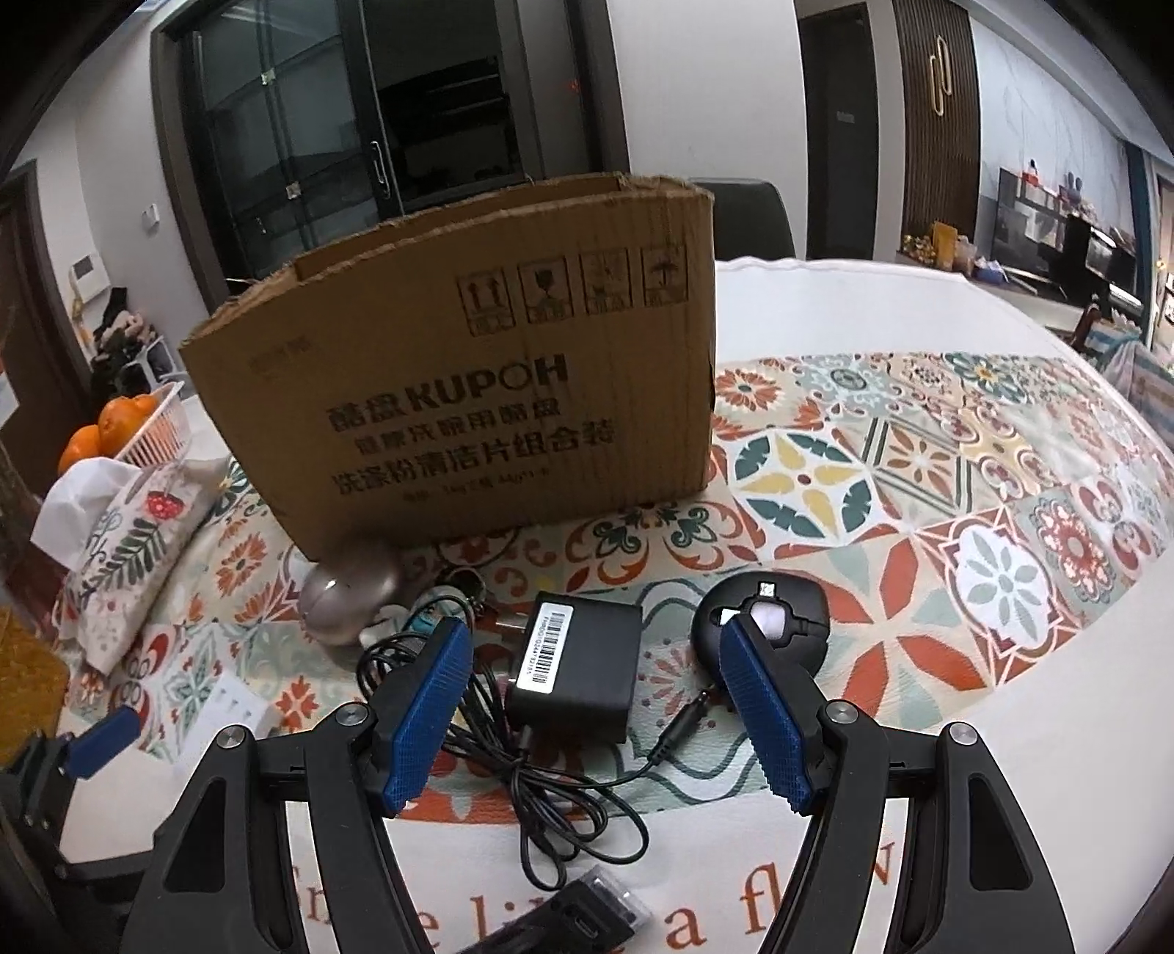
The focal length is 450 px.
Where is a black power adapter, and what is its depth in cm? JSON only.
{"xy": [572, 684], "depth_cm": 14.0}
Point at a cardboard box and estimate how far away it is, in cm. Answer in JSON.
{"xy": [499, 359], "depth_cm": 16.1}
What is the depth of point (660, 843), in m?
0.122
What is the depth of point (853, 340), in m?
0.352
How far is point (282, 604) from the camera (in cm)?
21.5
